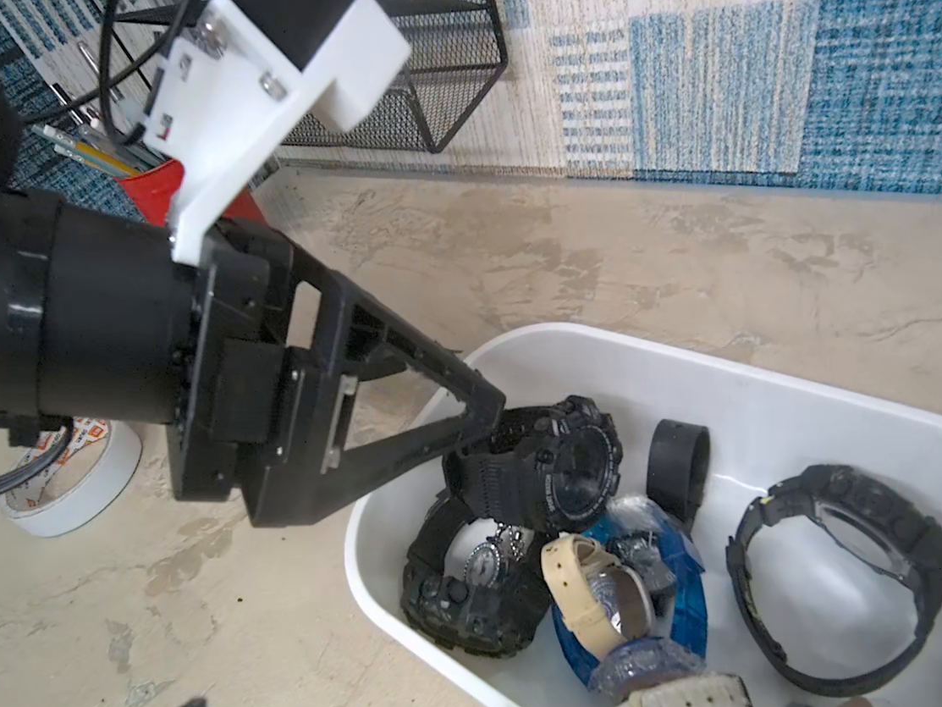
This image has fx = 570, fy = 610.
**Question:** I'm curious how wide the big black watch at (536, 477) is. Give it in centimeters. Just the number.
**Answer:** 5.6

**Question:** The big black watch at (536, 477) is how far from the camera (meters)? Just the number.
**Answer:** 0.230

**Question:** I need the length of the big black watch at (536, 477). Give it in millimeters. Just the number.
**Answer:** 79

